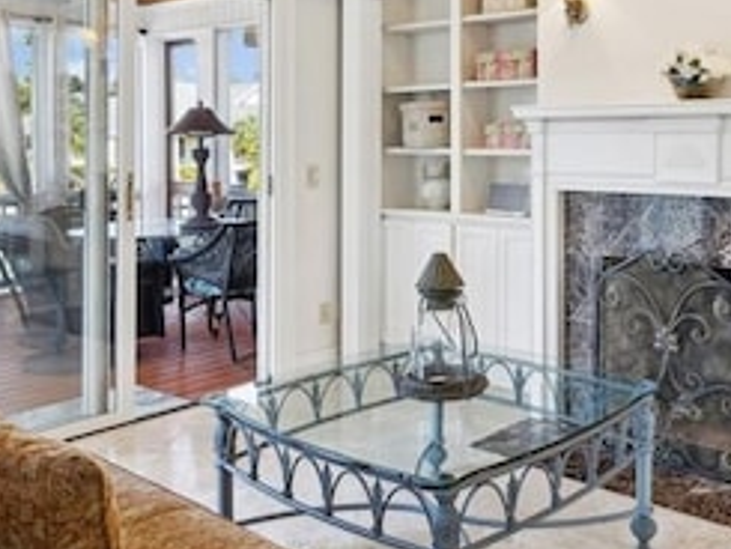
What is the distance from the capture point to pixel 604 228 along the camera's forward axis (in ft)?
12.1

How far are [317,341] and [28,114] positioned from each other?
5.98 ft

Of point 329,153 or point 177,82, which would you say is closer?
point 329,153

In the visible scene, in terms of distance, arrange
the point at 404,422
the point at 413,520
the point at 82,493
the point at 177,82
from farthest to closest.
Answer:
the point at 177,82 > the point at 413,520 > the point at 404,422 > the point at 82,493

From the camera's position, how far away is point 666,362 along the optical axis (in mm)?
3517

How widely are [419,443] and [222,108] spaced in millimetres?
5103

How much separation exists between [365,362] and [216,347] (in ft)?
8.79

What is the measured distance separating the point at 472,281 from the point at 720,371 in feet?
4.65

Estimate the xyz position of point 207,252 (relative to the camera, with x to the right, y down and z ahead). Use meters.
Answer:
(-0.89, -0.16, 5.49)

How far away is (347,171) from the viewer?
4.84m

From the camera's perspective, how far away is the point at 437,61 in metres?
4.95

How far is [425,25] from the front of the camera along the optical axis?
4.65m

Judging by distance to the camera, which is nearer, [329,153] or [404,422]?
[404,422]

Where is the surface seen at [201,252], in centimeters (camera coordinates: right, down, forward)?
(-92, -16, 551)

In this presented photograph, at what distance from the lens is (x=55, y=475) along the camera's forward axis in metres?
1.33

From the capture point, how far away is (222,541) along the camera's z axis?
1.79 meters

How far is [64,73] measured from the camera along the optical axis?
3.94 meters

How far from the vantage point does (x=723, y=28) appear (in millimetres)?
3280

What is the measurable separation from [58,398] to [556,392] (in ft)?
7.57

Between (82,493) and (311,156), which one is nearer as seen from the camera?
(82,493)

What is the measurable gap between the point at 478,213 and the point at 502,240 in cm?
34

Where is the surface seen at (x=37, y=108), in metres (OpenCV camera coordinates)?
(-1.33, -0.71, 3.91)

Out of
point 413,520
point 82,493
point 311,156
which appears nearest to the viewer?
point 82,493
